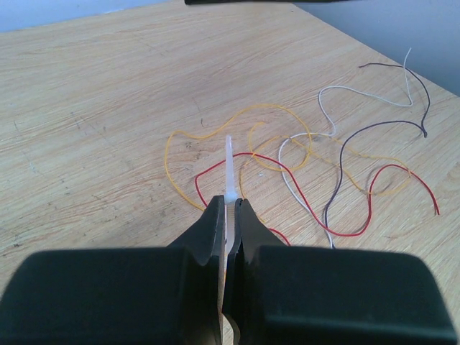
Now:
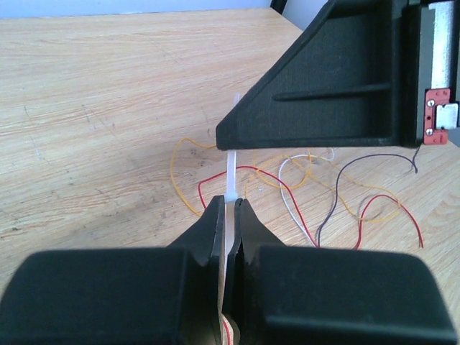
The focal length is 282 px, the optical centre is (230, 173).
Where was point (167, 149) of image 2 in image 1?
[160, 146]
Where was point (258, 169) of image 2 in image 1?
[256, 155]
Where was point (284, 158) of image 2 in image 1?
[284, 139]
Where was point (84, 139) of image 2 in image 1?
[76, 146]
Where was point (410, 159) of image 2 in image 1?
[418, 123]
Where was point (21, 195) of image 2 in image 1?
[20, 210]
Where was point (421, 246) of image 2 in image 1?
[437, 214]
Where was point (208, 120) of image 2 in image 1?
[200, 110]
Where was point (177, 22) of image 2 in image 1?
[160, 14]
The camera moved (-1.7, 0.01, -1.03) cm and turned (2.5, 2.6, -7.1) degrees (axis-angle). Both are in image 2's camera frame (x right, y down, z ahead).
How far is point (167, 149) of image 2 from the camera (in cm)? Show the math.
In image 1: (160, 146)
Lens distortion: small
Without the rotation = (160, 146) rotated by (-2.5, -2.6, 7.1) degrees = (150, 149)
Shift in x = 150 - 167 = -17 px
Pixels from centre = 150 - 230 = -80 px
Depth = (focal length · move right - pixels from centre · move ahead) / shift = (282 · (-1.7) - (-80) · (-1.03)) / (-17) = (-479.4 - 82.4) / (-17) = -561.8 / (-17) = 33.0 cm
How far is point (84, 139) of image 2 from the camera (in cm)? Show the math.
In image 1: (76, 146)
Lens distortion: small
Without the rotation = (76, 146) rotated by (-2.5, -2.6, 7.1) degrees = (64, 138)
Shift in x = 64 - 84 = -20 px
Pixels from centre = 64 - 230 = -166 px
Depth = (focal length · move right - pixels from centre · move ahead) / shift = (282 · (-1.7) - (-166) · (-1.03)) / (-20) = (-479.4 - 170.98) / (-20) = -650.38 / (-20) = 32.5 cm
